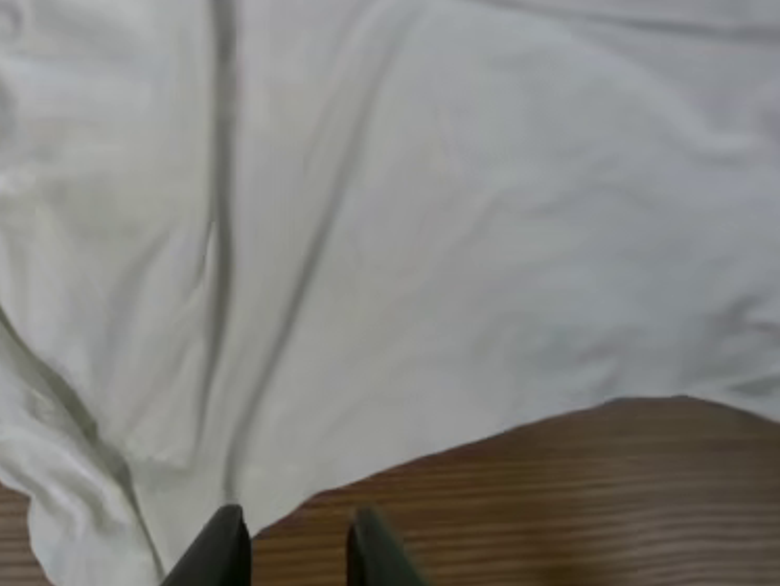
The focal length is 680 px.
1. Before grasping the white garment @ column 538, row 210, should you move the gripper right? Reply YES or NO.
YES
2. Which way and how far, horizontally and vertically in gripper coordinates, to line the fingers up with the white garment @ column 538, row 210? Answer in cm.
right 14.1 centimetres / down 6.0 centimetres
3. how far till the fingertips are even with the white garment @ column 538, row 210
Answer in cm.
about 32.1 centimetres
